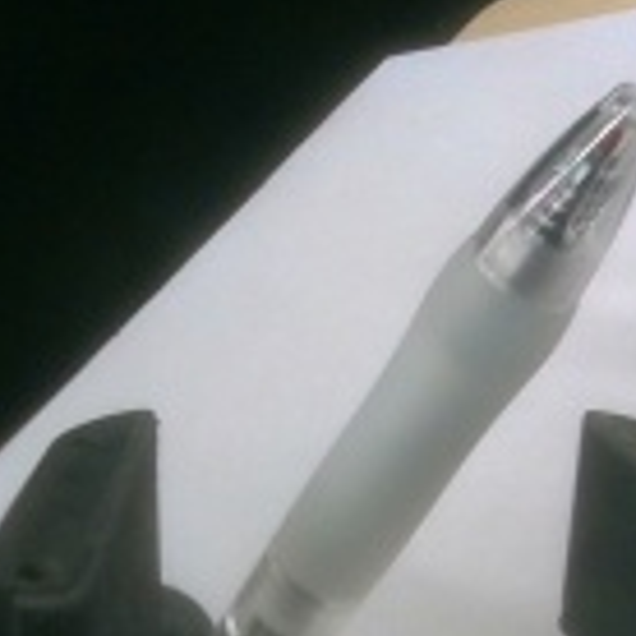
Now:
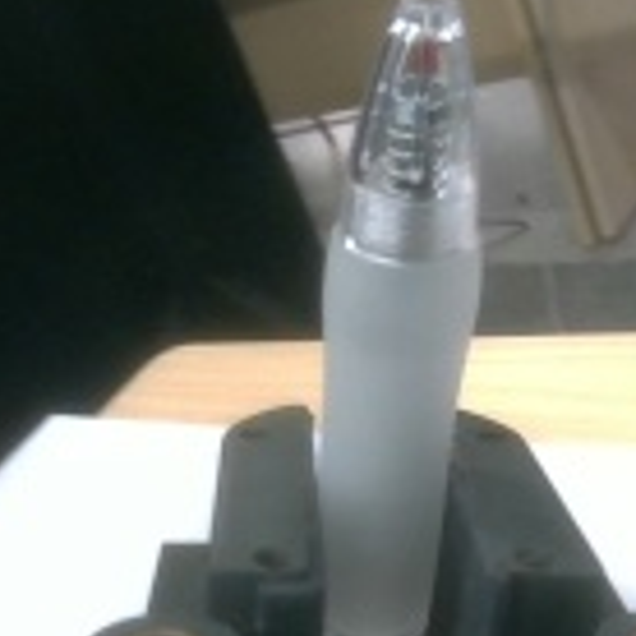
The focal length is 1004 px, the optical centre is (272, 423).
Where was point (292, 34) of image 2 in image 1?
out of view
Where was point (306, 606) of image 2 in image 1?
on the gripper
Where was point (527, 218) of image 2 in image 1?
out of view
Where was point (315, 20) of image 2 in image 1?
out of view
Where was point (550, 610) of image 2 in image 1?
on the gripper
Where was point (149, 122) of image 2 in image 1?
out of view
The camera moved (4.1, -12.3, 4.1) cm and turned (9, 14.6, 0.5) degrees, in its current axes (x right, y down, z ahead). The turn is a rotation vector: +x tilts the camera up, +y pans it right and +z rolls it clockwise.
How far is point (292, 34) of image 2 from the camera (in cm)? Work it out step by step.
Match in image 1: out of view, so can't triangulate
Depth ≈ 182.7 cm
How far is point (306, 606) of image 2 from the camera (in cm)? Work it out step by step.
Match in image 1: it moves with the camera, so can't triangulate
Depth ≈ 7.5 cm
